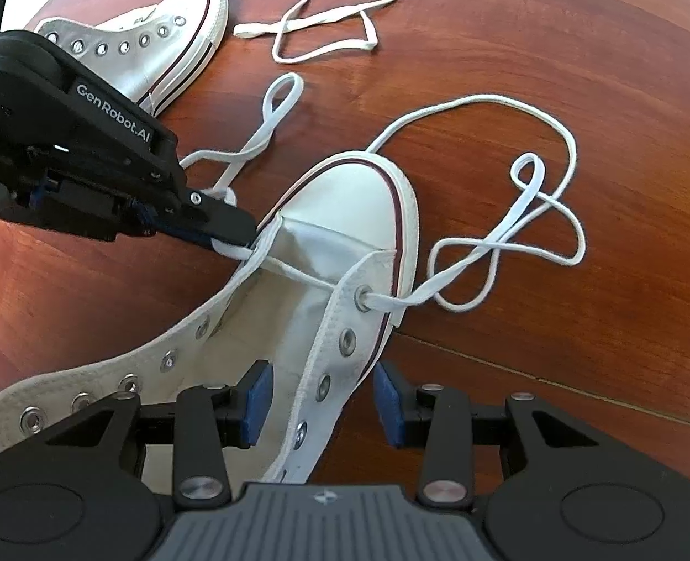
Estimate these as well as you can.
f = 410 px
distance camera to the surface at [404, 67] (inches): 10.8
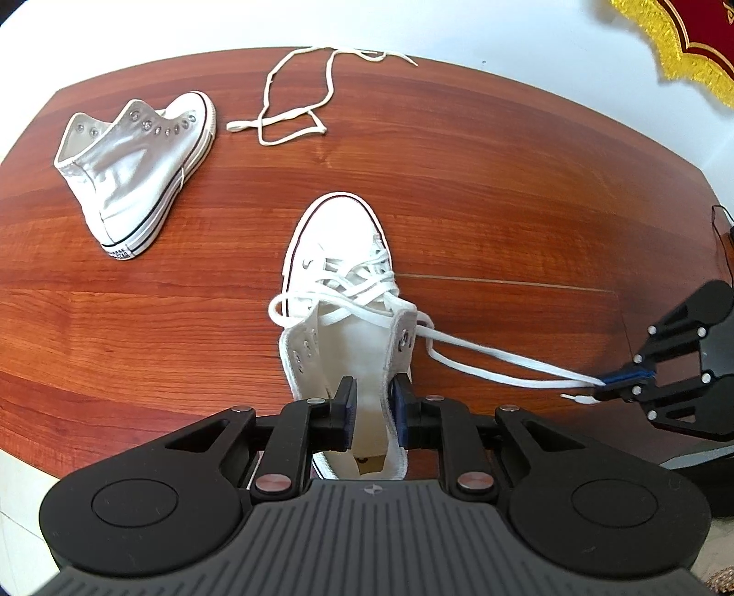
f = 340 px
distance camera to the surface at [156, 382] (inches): 9.5
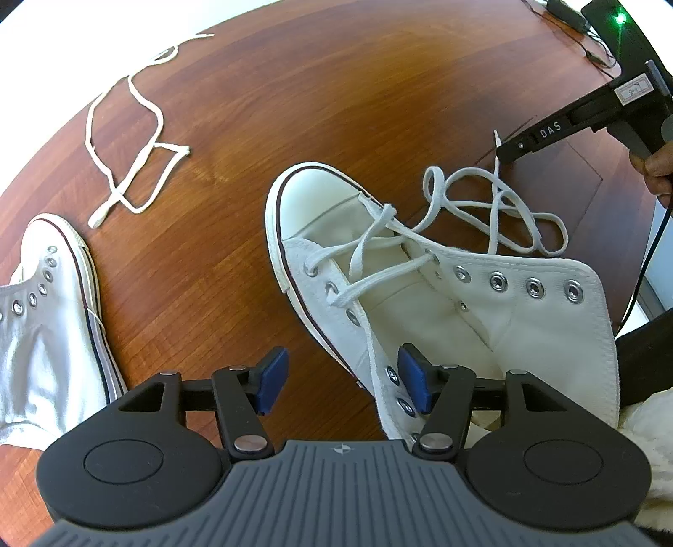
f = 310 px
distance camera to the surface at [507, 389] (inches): 3.2
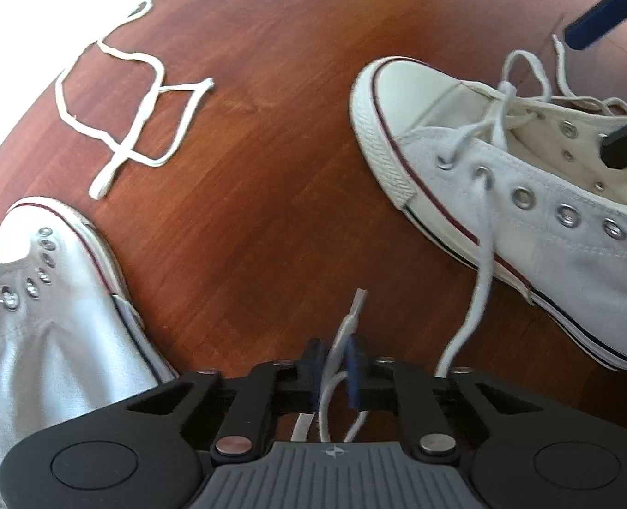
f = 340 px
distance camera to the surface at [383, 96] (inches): 6.7
